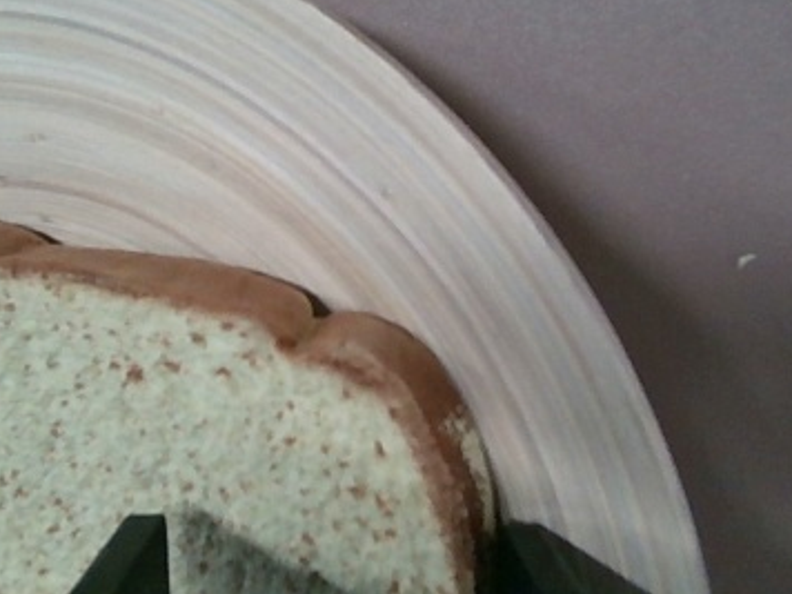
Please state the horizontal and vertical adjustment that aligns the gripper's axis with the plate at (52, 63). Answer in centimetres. left 5.4 centimetres / up 9.3 centimetres
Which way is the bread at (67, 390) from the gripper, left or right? left
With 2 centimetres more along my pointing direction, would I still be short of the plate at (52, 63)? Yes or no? no
